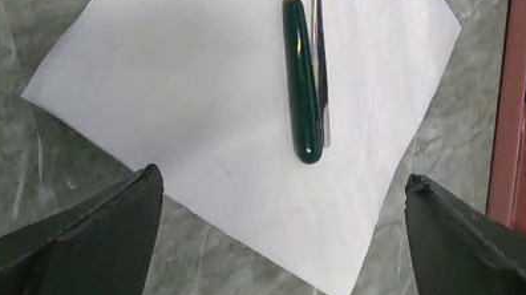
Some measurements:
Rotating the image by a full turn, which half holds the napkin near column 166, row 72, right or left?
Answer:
left
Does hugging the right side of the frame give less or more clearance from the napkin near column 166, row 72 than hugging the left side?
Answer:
more
